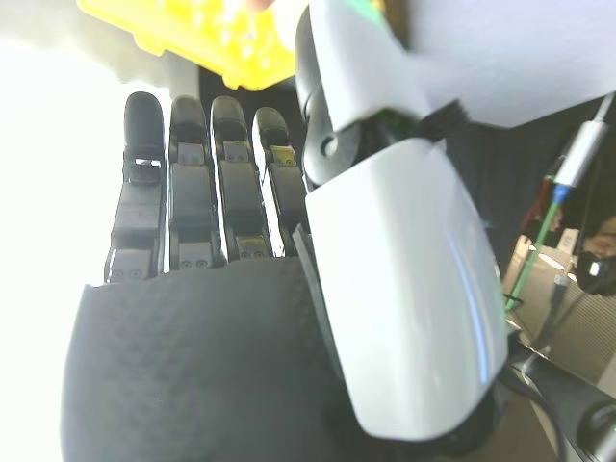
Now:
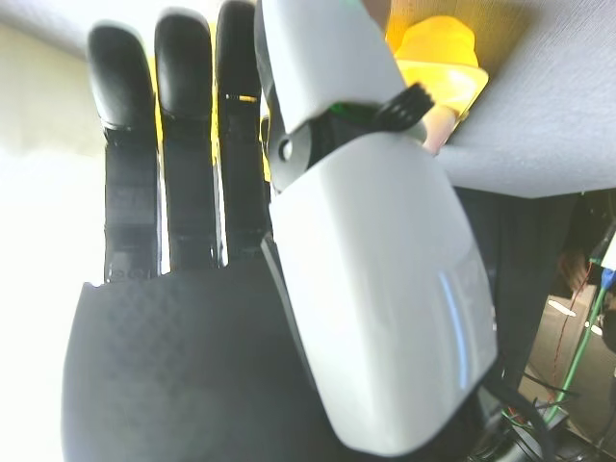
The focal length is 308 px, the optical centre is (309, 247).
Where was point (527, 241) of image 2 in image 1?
[507, 176]
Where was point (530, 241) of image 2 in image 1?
[510, 177]
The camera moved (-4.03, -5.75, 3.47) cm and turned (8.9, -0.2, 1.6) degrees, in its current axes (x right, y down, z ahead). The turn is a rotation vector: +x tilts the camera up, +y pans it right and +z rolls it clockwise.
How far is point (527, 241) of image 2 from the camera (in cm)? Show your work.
Match in image 1: (507, 176)
Lens distortion: too large to triangulate
Estimated depth: about 73.8 cm
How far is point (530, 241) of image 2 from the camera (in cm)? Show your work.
Match in image 1: (510, 177)
Lens distortion: too large to triangulate
Estimated depth: about 73.8 cm
